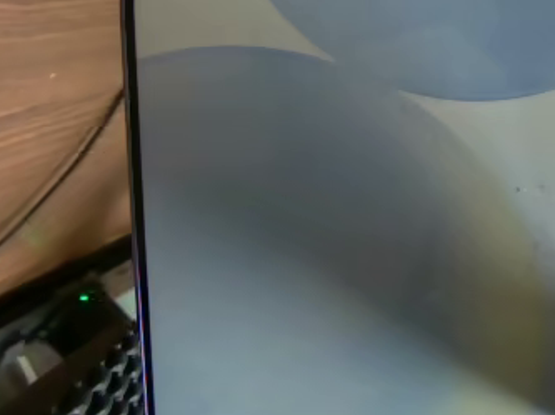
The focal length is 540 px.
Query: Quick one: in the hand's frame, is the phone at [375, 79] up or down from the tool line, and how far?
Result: 48mm up
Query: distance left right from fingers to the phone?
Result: 5mm to the right
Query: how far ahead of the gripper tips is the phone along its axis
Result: 6mm
